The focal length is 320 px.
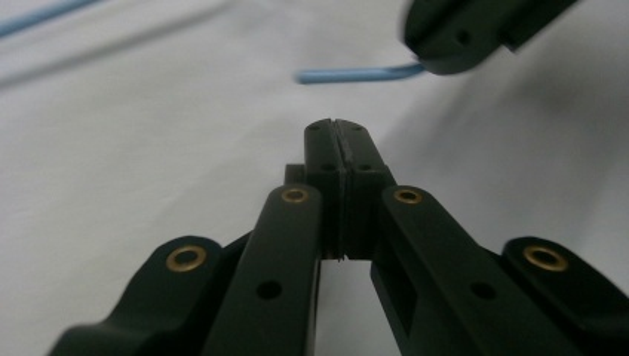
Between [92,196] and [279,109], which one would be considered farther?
[279,109]

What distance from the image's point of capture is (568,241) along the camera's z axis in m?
0.143

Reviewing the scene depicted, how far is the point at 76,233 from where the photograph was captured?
106mm

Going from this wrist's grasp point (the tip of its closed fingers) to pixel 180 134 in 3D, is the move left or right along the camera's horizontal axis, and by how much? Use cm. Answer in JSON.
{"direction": "left", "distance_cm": 5.7}

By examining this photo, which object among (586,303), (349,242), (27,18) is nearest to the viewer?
(586,303)

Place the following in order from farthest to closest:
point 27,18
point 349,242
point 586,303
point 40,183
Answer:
1. point 27,18
2. point 40,183
3. point 349,242
4. point 586,303

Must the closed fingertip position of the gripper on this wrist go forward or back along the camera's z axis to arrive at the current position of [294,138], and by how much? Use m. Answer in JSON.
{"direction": "forward", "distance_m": 0.027}

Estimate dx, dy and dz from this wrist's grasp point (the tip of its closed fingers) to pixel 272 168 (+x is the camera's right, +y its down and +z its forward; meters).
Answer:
(-0.021, 0.001, 0.020)

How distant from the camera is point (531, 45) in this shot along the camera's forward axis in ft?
0.611

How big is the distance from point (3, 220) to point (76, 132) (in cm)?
3.6

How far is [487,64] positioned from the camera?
17.3 centimetres

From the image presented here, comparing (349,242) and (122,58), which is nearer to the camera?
(349,242)

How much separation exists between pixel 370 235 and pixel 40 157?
11.6 centimetres

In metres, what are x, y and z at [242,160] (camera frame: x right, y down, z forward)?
(-0.028, -0.007, 0.126)

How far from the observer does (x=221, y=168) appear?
123 millimetres

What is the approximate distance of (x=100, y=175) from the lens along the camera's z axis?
11.4 centimetres

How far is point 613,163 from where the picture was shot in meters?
0.165

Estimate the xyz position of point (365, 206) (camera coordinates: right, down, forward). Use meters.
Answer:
(0.013, 0.007, 0.081)

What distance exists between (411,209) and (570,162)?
0.464 feet

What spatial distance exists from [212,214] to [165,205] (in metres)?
0.017

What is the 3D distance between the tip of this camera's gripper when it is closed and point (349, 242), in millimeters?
31

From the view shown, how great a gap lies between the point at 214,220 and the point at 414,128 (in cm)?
9.6

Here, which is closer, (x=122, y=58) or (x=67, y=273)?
(x=67, y=273)

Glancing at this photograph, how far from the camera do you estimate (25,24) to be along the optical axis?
5.06 inches

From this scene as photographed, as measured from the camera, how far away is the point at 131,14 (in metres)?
0.140

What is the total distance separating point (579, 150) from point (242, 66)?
173 mm

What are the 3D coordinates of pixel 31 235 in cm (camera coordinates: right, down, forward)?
(-9.1, 1.8, 10.3)
